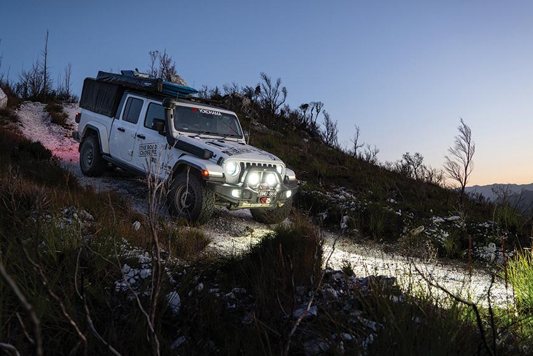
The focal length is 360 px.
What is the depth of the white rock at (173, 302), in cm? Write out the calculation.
Endpoints: (172, 291), (176, 314)
True size ≈ 18.0 cm
Apparent size = √((176 − 172)² + (314 − 291)²) = 23 px
Depth = focal length × true size / apparent size = 360 × 18.0 / 23 = 281.7 cm
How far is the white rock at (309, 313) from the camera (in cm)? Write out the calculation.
Endpoints: (293, 313), (317, 310)
True size ≈ 18.2 cm
Apparent size = √((317 − 293)² + (313 − 310)²) = 24 px
Depth = focal length × true size / apparent size = 360 × 18.2 / 24 = 273.0 cm
